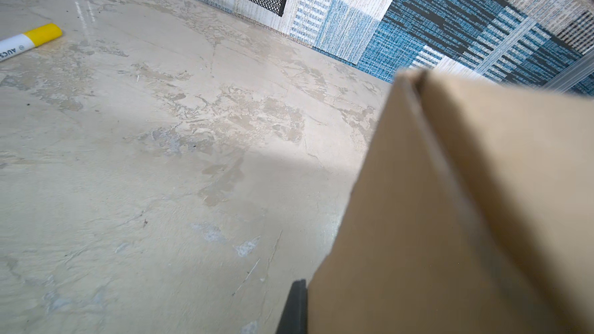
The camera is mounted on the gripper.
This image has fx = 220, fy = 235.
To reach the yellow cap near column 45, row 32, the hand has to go left.
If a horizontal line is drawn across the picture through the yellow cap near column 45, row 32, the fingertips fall below it.
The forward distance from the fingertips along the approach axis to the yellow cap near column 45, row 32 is 0.253m.
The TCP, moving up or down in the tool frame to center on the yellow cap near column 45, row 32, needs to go 0.097m up.
